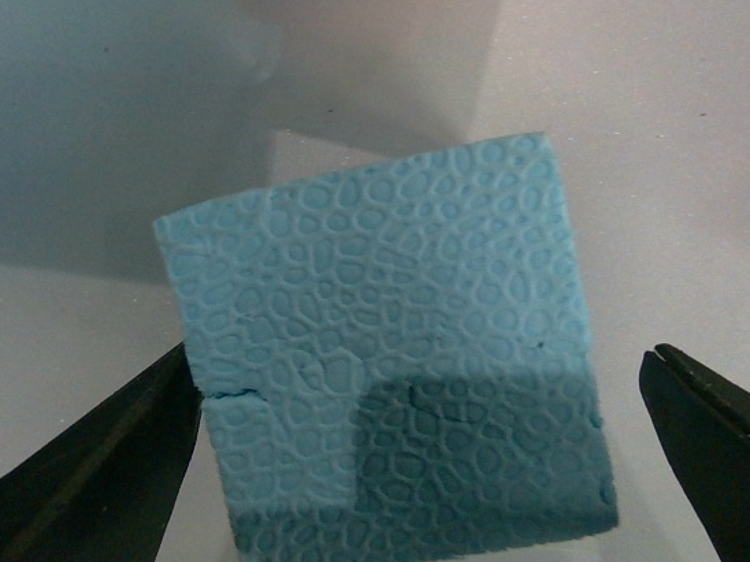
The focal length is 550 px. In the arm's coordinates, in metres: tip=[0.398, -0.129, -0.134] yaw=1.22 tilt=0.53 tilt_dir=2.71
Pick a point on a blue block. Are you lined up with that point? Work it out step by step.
Blue block: pixel (378, 349)
Spot straight below the gripper: (417, 360)
Gap right in the image ≈ -0.010 m
Gap up in the image ≈ 0.006 m
Image right, in the arm's axes = (cos(yaw), sin(yaw)) = (cos(1.22), sin(1.22)) = (0.344, 0.939)
Image up, in the arm's axes = (-sin(yaw), cos(yaw)) = (-0.939, 0.344)
Move = gap right × image right + gap up × image up = -0.010 × (0.344, 0.939) + 0.006 × (-0.939, 0.344) = (-0.009, -0.007) m
Target = tip + move = (0.398, -0.129) + (-0.009, -0.007) = (0.389, -0.136) m
Length of the move = √((-0.009)² + (-0.007)²) = 0.011 m
Lined up (within 0.02 m)? 0.011 < 0.02, so yes
